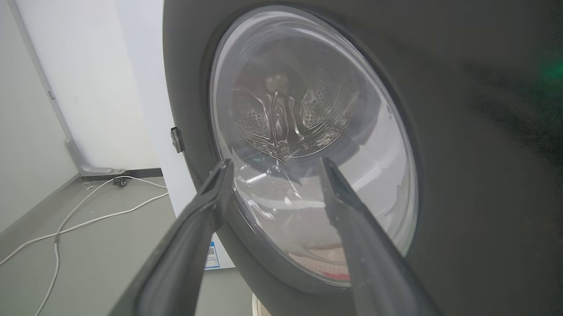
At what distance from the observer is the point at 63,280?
0.63 metres

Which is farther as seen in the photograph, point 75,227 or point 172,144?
point 75,227

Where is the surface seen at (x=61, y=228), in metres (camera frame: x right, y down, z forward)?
(-0.875, 0.307, 0.830)

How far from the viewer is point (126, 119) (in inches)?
38.44

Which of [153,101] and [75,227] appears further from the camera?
[75,227]

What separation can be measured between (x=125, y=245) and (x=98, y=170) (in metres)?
0.52

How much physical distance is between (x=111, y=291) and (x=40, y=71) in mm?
927

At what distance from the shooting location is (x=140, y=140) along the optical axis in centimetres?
103.3

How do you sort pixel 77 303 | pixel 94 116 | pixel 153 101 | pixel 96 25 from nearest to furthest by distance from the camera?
pixel 153 101 → pixel 77 303 → pixel 96 25 → pixel 94 116

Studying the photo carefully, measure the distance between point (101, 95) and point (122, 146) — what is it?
0.25 meters

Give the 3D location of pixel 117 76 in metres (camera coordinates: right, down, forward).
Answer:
(-0.676, -0.318, 0.885)

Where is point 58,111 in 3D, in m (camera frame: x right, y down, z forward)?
(-0.991, -0.182, 0.930)

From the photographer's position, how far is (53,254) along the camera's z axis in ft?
2.35

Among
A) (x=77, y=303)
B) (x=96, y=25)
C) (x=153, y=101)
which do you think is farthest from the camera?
(x=96, y=25)

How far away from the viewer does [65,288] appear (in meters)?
0.61

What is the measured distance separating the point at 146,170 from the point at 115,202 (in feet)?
0.68

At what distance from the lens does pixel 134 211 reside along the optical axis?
2.989ft

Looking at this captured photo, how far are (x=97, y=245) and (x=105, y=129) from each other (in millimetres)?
530

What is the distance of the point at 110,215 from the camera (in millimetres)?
890

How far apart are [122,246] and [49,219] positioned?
44.1cm

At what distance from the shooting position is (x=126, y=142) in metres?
1.03

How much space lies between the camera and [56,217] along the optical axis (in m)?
0.88

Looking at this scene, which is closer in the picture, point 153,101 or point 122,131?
point 153,101
